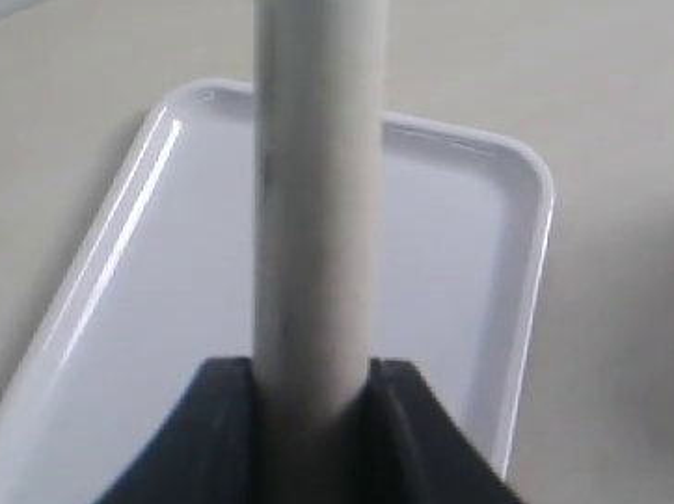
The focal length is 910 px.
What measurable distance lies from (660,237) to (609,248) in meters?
0.02

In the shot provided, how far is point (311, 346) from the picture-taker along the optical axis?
3.79 inches

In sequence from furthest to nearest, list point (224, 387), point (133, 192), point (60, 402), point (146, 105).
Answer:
point (146, 105) → point (133, 192) → point (60, 402) → point (224, 387)

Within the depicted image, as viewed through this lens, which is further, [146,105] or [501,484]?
[146,105]

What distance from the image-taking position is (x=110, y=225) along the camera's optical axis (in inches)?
16.27

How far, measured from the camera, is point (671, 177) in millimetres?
424

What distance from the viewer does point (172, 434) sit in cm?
9.5

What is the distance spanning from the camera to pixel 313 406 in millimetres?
99

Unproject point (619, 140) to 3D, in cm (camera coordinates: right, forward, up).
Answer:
(13.3, 43.6, 5.3)

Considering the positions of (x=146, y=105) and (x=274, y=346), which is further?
(x=146, y=105)

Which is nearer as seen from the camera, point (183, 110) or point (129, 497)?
point (129, 497)

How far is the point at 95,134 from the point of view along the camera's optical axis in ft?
1.48

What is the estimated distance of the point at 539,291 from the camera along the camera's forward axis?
1.301ft

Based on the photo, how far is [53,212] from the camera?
427 millimetres

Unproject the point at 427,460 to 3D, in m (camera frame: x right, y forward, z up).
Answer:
(0.009, 0.092, -0.020)

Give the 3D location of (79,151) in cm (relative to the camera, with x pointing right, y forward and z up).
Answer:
(-12.7, 44.5, 4.9)

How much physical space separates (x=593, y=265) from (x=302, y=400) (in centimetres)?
32.5

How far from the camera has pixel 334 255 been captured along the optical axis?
93 millimetres

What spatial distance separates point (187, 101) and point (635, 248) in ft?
0.73

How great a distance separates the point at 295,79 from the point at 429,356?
0.31 metres

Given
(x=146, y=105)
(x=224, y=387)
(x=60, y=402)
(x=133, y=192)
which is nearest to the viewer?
(x=224, y=387)

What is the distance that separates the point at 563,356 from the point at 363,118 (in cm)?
31.2
